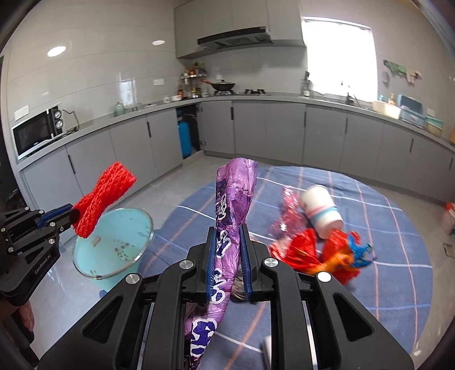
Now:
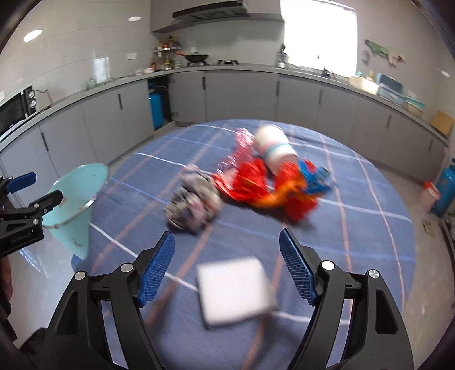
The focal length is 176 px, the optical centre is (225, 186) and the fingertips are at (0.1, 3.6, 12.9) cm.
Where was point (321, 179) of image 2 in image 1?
[366, 256]
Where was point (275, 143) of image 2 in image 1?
[324, 208]
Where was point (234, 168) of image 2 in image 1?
[286, 235]
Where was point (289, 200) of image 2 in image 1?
[336, 270]
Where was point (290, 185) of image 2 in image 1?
[338, 258]
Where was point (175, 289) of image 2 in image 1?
[240, 352]
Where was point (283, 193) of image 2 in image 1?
[332, 264]
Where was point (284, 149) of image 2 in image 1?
[332, 215]
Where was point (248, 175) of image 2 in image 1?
[302, 245]
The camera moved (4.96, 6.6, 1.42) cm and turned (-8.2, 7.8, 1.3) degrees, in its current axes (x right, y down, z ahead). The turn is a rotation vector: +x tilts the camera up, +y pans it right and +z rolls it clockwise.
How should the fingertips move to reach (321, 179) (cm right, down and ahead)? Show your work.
In image 1: (366, 256)
Lens distortion: too large to triangulate
Depth by eye: about 17.4 cm
Right of the camera: about 10.6 cm
Down from the camera: about -0.8 cm
From the fingertips = (right, down, depth) - fingertips = (10.6, -0.8, 17.4) - (0.1, 3.6, 12.9) = (10.5, -4.4, 4.5) cm
Would the fingertips close on that exact spot? no
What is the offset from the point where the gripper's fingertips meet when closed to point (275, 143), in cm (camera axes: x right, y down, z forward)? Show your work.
In image 1: (324, 208)
Lens distortion: too large to triangulate
Depth by eye: about 28.3 cm
Right of the camera: about 8.6 cm
Down from the camera: about -7.4 cm
From the fingertips = (right, down, depth) - fingertips = (8.6, -7.4, 28.3) - (0.1, 3.6, 12.9) = (8.5, -11.0, 15.4) cm
Would the fingertips close on that exact spot? no
